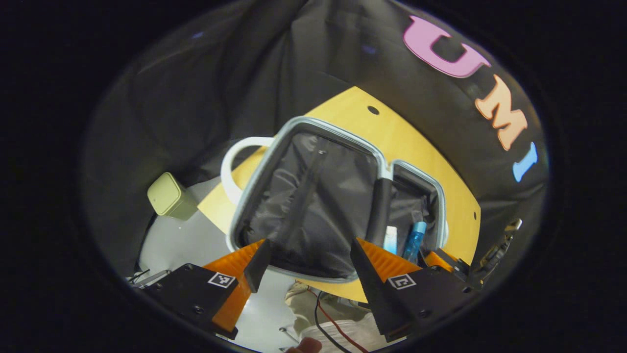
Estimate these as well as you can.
how far away is the point @ (415, 238) from the camera in this shot
Use mm.
About 305 mm.
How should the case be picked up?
By its white handle.
Is the gap between the camera and the point at (317, 185) smaller than 100 mm?
No.
How far back from the lens is the point at (271, 70), in mm?
About 563 mm.
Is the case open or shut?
Open.
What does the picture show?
A fisheye view of a gripper's black and orange fingers in front of an open case with a dark lining, on a yellow board, with colourful letters on a dark backdrop.
